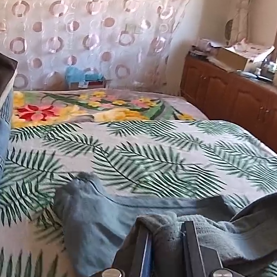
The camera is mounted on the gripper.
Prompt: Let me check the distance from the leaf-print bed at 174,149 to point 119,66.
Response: ~185.7 cm

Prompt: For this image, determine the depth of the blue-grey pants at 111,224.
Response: ~23.5 cm

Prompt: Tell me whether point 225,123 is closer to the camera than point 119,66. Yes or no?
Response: yes

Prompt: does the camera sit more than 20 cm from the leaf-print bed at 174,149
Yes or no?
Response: yes

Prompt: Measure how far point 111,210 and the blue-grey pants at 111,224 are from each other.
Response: ~3.0 cm

